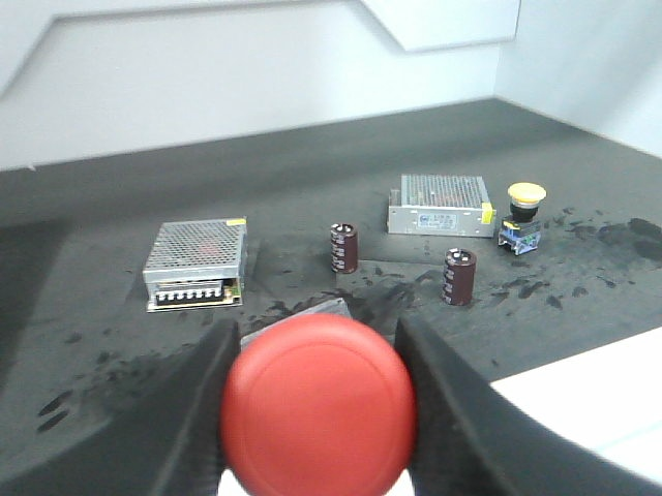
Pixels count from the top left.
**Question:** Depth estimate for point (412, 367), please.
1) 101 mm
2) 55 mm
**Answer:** 1

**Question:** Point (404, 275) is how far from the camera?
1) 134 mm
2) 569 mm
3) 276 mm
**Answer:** 2

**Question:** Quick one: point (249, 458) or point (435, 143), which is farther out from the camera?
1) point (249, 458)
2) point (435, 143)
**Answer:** 2

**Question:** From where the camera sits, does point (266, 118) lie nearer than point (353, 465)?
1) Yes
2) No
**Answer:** 2

